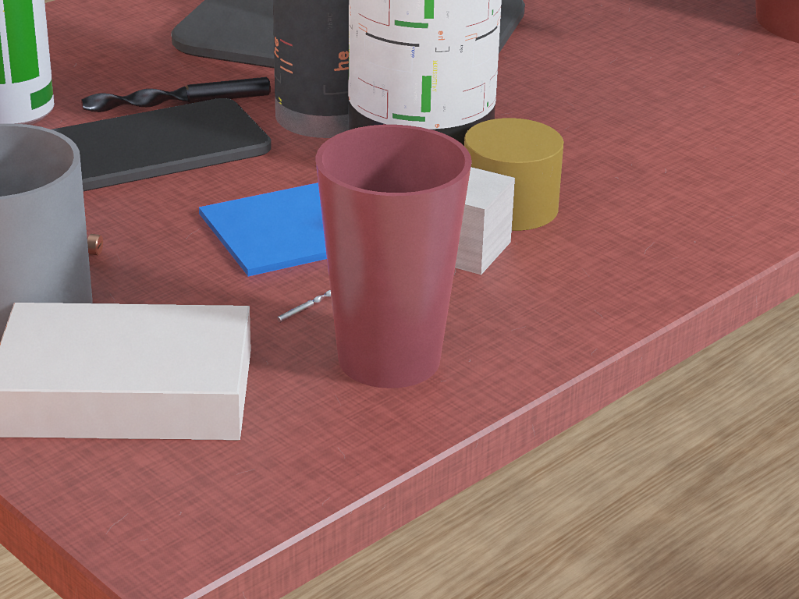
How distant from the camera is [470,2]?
3.119 ft

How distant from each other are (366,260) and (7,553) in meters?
1.388

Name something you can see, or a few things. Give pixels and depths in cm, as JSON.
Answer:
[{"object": "tile", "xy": [270, 228], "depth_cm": 95.3}, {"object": "box", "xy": [124, 371], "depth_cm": 79.0}]

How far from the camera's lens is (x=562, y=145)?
0.961 metres

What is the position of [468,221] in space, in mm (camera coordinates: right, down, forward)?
(37, -41, 911)

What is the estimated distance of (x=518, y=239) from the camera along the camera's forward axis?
958 mm

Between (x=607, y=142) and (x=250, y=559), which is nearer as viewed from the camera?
(x=250, y=559)

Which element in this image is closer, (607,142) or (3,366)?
(3,366)

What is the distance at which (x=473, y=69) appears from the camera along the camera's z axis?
974mm

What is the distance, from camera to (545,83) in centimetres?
113.7

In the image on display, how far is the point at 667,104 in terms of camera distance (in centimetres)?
111.2

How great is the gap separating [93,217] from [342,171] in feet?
0.688

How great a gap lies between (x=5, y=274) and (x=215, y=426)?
0.445ft

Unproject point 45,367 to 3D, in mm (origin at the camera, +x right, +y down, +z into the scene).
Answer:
(-164, 32, 791)

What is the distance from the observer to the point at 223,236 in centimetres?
94.4

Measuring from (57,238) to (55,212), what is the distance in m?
0.014

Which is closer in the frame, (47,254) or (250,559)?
(250,559)

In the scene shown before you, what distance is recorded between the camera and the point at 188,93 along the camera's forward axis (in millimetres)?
1091
